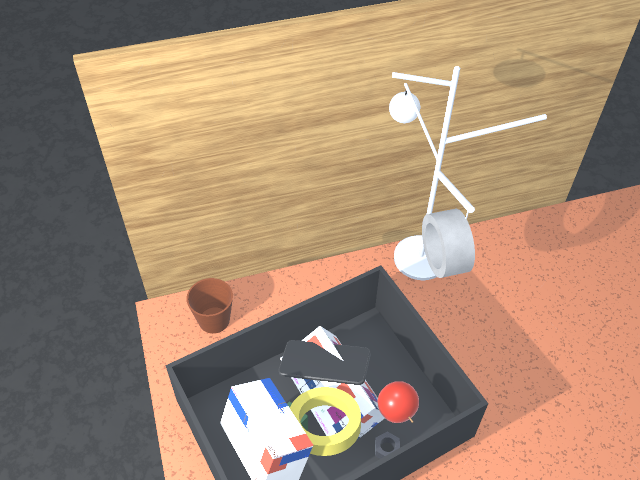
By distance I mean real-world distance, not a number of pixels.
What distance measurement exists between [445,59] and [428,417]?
794 mm

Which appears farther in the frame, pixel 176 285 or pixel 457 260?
pixel 176 285

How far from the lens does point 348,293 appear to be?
125.1 cm

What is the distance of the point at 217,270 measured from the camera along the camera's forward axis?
191.6 cm

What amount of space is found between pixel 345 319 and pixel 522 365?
321 mm

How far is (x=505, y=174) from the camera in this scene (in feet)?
6.45

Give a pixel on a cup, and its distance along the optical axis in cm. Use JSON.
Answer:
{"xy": [209, 303], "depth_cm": 132.5}

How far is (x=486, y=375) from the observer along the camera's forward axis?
125.6 centimetres

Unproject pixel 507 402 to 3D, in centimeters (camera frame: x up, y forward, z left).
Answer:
(-27.5, 122.5, -31.8)

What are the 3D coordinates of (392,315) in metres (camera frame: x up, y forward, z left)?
(-0.134, 1.279, -0.128)

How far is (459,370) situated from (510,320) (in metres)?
0.25

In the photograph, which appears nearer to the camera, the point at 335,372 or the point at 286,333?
the point at 335,372

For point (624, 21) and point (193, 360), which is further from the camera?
point (624, 21)

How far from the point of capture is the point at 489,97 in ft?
5.63

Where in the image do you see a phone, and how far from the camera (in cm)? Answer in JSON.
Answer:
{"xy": [325, 363], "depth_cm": 115.6}

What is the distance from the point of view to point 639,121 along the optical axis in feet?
9.62

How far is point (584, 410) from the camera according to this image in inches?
47.90

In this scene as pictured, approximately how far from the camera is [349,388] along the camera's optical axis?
1.13 m

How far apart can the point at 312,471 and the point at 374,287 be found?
33.3 cm
